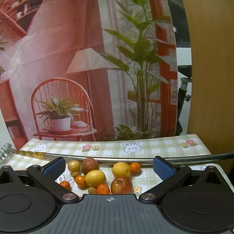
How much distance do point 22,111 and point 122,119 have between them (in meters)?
0.686

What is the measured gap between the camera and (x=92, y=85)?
28.32 inches

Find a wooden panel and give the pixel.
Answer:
[220,71]

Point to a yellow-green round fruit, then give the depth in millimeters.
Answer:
[74,166], 427 millimeters

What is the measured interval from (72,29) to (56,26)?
0.104 meters

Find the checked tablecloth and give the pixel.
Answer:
(160,145)

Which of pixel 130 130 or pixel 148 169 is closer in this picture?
pixel 148 169

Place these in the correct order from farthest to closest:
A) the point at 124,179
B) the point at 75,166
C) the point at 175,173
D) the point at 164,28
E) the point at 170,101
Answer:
1. the point at 170,101
2. the point at 164,28
3. the point at 75,166
4. the point at 124,179
5. the point at 175,173

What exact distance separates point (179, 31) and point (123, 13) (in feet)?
2.857

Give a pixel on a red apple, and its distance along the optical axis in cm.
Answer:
(121, 185), 32.0 cm

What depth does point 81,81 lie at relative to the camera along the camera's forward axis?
0.708 meters

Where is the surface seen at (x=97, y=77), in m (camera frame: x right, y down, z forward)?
(-0.104, -0.213, 0.702)

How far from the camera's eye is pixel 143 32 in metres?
0.604

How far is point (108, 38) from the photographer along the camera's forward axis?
0.621 metres

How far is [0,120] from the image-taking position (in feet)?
3.068

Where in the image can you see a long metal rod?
[124,160]

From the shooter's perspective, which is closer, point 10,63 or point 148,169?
point 148,169

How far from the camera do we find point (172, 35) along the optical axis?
1.974 ft

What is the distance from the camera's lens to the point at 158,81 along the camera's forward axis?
704mm

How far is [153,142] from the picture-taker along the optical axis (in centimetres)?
58.5

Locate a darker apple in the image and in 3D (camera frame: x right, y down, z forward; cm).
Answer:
(90, 165), at (-8.5, 15.7, 41.0)

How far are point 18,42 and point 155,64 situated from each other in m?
0.855

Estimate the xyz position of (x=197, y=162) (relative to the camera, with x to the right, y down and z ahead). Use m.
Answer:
(0.290, 0.157, 0.402)
